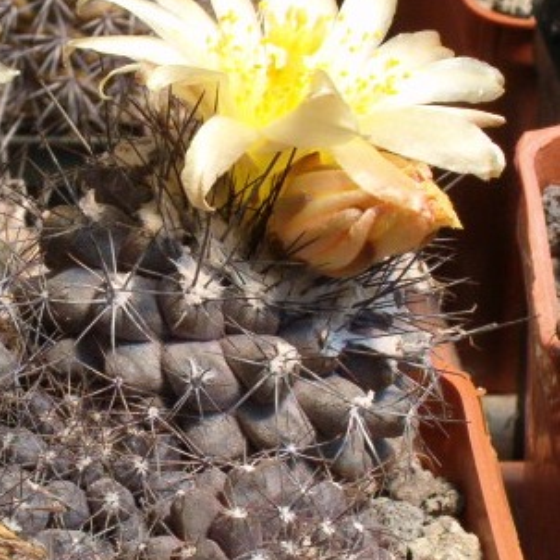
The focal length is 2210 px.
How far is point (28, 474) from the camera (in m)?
0.200
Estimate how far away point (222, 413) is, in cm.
20.5
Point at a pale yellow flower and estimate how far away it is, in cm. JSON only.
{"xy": [307, 78], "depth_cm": 19.8}
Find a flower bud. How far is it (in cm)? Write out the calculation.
Pixel: (353, 217)
Edge pixels: (268, 219), (455, 215)
Span in the image = √((455 - 268)² + (219 - 215)²) = 187 px
True span ≈ 1.7 cm
Depth = focal length × true span / span in the image = 2210 × 1.7 / 187 = 20.1 cm
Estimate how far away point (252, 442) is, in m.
0.206
